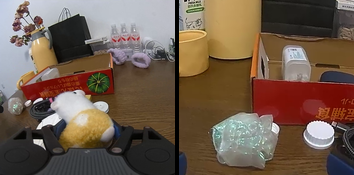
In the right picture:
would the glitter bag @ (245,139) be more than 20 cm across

nope

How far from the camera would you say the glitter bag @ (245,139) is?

20.7 cm, roughly.

